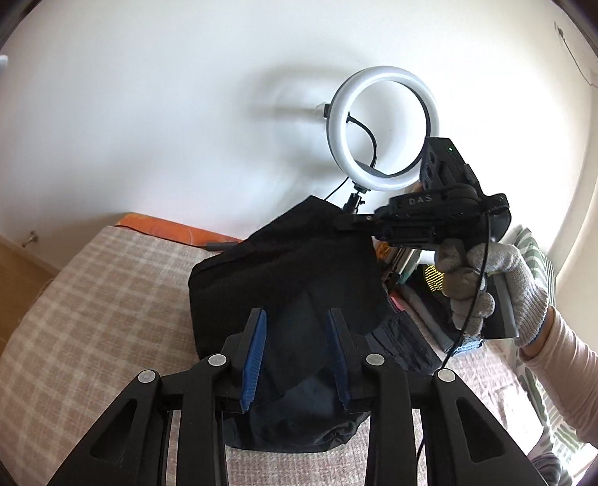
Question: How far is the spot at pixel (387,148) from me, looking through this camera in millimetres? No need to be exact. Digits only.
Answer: 466

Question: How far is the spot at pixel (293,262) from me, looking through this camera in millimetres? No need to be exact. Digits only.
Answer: 219

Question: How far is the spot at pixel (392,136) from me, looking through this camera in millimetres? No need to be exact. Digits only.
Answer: 452

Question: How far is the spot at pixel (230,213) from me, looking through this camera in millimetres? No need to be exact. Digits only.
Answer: 511

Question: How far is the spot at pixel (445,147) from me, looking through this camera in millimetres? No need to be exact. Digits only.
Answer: 196

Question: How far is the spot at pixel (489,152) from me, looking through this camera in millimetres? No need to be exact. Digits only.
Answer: 499

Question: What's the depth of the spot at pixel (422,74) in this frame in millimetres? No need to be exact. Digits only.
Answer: 395

